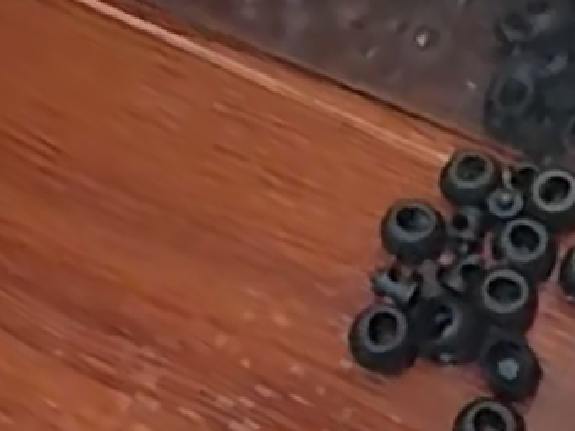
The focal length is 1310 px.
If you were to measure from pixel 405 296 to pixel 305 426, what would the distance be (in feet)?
0.124

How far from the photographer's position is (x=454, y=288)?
12.33 inches

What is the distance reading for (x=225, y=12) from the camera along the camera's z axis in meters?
0.363

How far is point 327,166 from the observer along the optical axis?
34.1cm

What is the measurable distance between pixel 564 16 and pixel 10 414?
16.7cm

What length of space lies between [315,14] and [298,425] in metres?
0.112

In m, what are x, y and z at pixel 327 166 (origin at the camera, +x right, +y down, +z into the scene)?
(0.010, -0.013, 0.341)

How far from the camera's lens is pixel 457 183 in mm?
326

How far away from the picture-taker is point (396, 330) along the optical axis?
0.999ft

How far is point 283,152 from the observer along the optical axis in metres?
0.346

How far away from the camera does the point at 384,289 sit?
31.5cm

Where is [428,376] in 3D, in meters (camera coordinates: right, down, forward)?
(0.033, 0.038, 0.307)

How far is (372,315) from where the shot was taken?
0.999 ft

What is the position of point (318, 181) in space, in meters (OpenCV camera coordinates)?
(0.008, -0.009, 0.340)

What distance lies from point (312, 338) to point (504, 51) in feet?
0.297

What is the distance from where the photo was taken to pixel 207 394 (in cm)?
31.5
